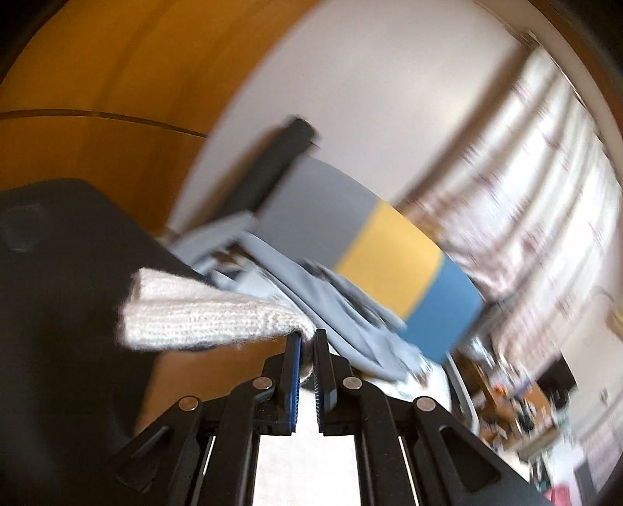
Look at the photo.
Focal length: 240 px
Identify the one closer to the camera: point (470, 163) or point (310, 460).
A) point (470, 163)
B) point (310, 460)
B

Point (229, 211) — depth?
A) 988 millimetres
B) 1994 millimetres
A

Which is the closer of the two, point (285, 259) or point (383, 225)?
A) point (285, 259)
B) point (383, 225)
A

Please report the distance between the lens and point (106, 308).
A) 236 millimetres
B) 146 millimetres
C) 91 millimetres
A

